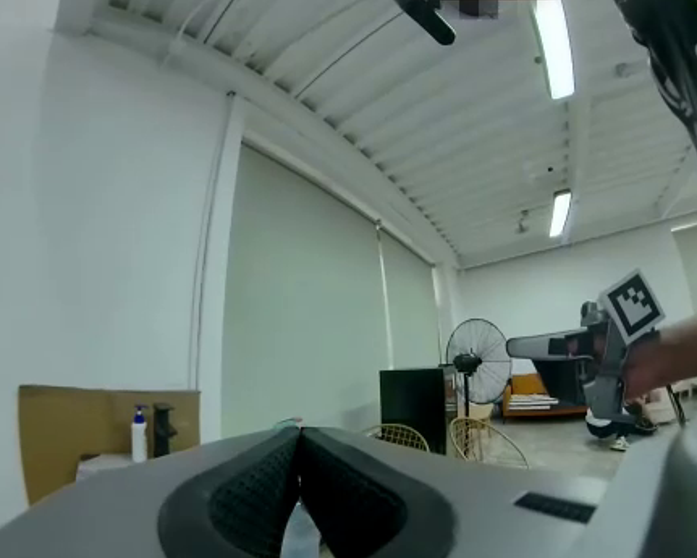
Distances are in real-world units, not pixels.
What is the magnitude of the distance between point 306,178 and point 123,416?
196.5cm

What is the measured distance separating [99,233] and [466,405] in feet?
8.93

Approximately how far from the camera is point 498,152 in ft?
7.44

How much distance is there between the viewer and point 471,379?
2.10m

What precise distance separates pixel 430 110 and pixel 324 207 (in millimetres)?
1191

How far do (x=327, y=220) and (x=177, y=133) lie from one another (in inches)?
50.92

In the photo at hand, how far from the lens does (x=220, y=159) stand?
42.70 inches

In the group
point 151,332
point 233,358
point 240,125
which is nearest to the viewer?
point 151,332

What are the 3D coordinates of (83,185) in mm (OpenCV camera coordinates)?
(-939, -390, 551)

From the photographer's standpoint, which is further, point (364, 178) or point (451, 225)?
point (451, 225)

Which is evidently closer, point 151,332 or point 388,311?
point 151,332

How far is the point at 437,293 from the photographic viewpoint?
405.5cm

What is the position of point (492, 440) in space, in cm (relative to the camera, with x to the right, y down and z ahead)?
(180.9, 184.1, 244.1)

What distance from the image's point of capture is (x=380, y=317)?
7.764 feet

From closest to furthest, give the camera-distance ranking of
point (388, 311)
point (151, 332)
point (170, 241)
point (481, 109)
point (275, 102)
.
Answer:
point (151, 332) → point (170, 241) → point (275, 102) → point (481, 109) → point (388, 311)

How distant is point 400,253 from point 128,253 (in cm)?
289.1

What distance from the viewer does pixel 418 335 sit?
10.033 feet

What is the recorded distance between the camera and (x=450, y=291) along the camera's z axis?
404.7 cm

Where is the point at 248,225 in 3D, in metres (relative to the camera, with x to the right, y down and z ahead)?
(-0.583, -0.330, 1.358)

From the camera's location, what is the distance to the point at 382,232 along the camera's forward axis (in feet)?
9.45

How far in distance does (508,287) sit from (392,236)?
9.155ft

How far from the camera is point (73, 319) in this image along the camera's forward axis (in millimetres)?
460
